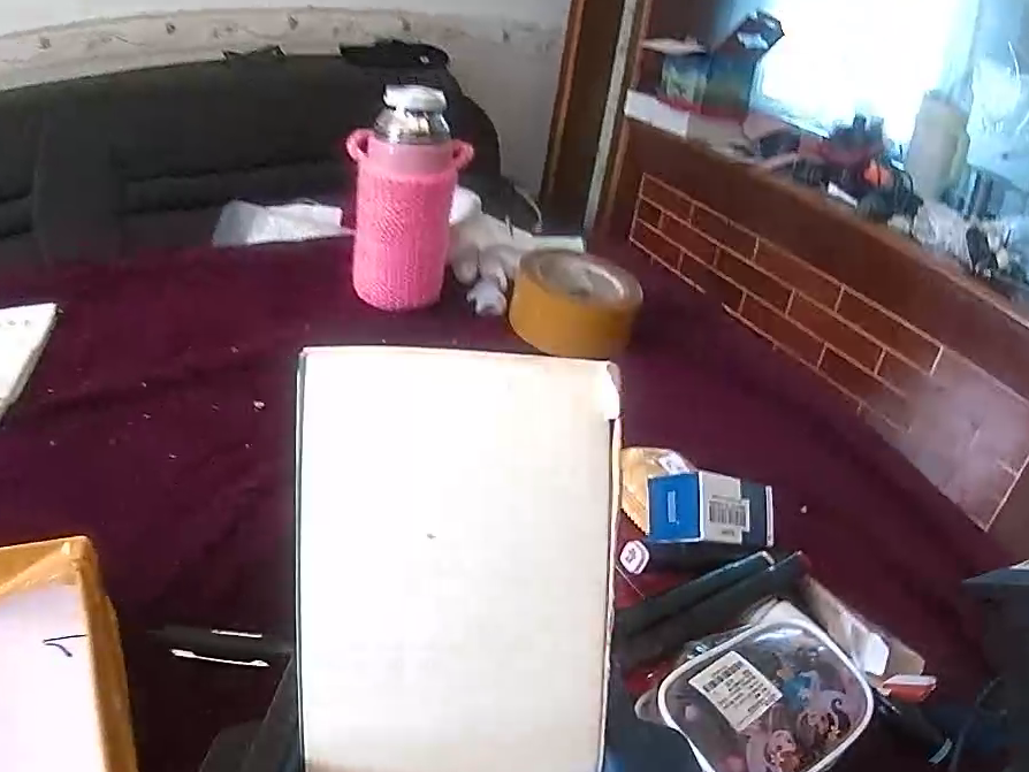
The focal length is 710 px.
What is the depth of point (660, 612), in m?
0.30
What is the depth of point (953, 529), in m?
0.43
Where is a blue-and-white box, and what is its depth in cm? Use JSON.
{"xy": [709, 510], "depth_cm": 33.4}
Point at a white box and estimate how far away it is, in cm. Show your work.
Position in the image: (454, 669)
Endpoints: (299, 679), (606, 686)
Span in the image = sqrt((606 - 299)^2 + (686 - 679)^2) = 307 px
Physical span: about 4.2 cm
Distance from the camera = focal length * physical span / span in the image = 710 * 4.2 / 307 = 9.7 cm
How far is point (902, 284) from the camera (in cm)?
86.2
